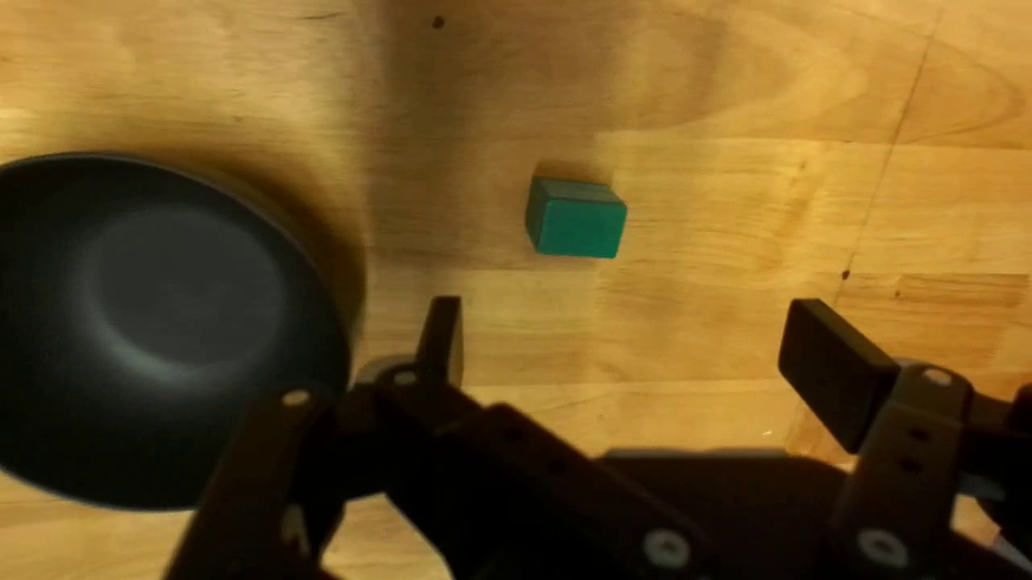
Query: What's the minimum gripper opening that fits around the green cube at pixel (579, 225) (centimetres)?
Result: about 5.0 cm
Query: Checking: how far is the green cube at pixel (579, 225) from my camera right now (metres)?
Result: about 0.282 m
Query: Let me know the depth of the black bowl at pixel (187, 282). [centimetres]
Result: about 29.7 cm
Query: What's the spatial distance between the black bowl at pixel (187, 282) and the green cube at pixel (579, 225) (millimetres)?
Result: about 198 mm
